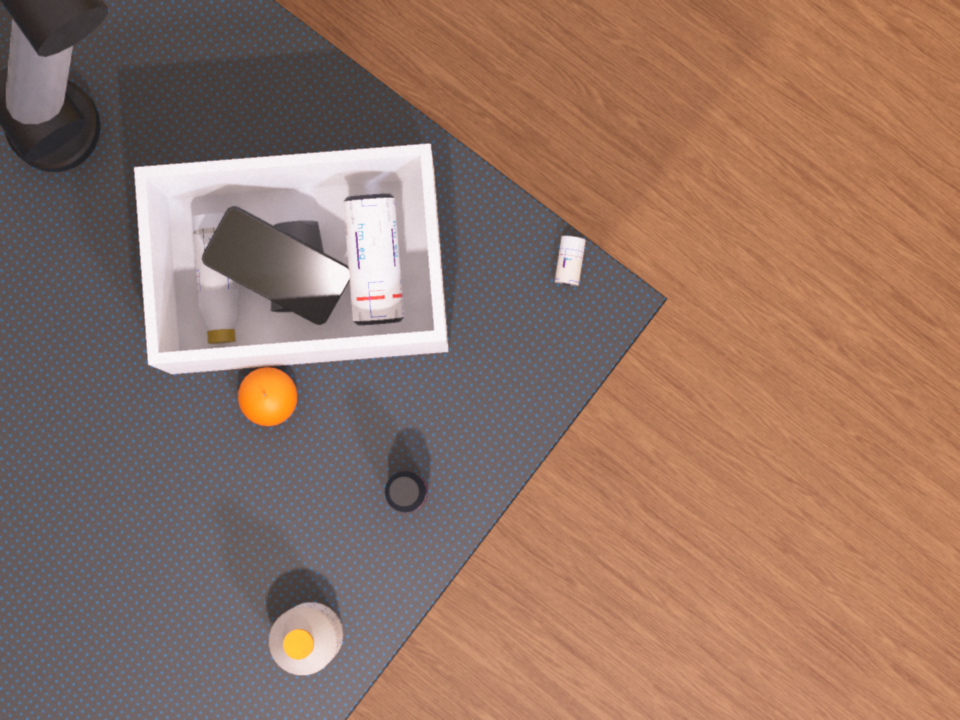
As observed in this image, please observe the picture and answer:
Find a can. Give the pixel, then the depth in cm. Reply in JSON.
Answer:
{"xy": [373, 259], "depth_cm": 230.1}

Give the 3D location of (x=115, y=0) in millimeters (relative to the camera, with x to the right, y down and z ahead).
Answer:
(-398, -393, 2445)

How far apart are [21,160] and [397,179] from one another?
1.346 ft

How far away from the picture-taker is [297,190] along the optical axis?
95.62 inches

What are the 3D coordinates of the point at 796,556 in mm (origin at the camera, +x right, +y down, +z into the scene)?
(468, 291, 3310)

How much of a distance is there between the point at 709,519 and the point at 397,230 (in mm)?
1055

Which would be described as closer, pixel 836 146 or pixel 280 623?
pixel 280 623

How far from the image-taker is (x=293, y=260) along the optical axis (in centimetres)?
233.1

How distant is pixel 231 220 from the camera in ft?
7.603

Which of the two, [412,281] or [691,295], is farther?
[691,295]

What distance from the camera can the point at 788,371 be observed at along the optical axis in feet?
10.916

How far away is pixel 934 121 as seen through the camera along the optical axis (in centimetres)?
335.1

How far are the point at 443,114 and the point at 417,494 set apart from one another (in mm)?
1178

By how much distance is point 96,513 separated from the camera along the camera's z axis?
7.906 ft

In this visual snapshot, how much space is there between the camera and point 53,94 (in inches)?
86.79

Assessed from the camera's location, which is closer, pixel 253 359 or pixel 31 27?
pixel 31 27

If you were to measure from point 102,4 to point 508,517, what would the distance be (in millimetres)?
1466

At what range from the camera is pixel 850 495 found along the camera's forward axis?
130.53 inches

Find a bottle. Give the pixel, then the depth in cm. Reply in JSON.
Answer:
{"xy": [214, 285], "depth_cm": 237.8}
